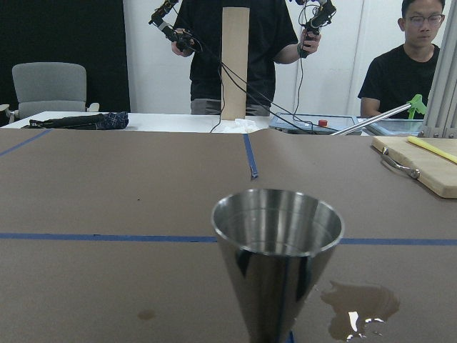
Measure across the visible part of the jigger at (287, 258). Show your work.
Actual span: about 4.1 cm
Endpoints: (231, 277), (338, 242)
Span in the image = sqrt((338 - 231)^2 + (277 - 242)^2) = 113 px
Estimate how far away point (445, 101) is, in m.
0.641
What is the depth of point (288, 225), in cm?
14.3
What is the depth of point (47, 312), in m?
0.230
